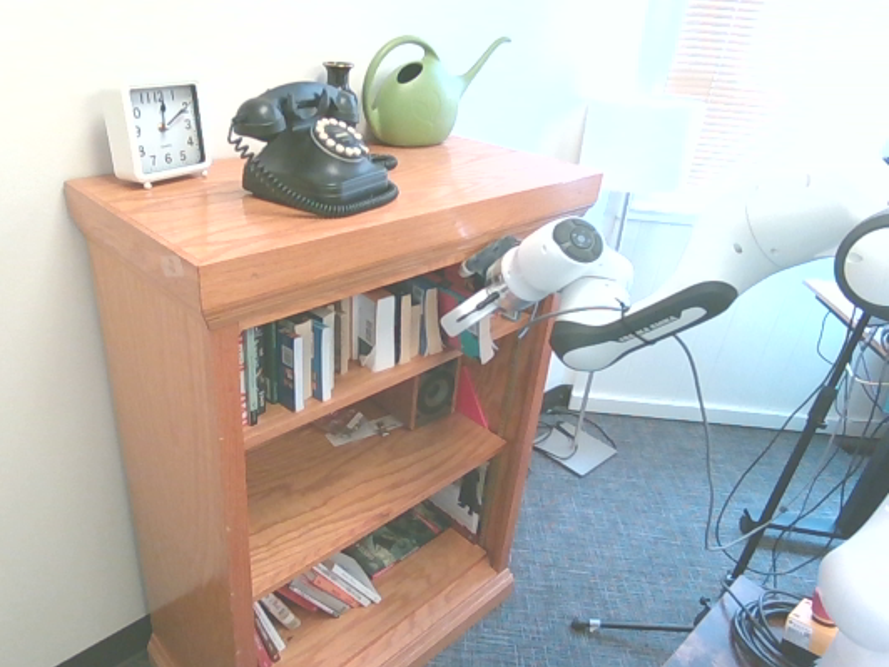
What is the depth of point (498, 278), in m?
0.986
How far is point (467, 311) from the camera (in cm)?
100.1
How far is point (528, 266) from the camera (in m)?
0.919
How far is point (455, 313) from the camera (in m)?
1.016
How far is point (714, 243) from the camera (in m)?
0.725
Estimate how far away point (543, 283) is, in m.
0.919
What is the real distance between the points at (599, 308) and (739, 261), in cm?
20.5
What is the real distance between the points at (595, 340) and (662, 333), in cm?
8.1
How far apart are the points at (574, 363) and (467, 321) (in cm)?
18.0
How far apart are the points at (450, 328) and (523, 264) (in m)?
0.167
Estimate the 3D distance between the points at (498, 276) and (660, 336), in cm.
25.7
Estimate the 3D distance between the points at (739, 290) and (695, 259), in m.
0.060
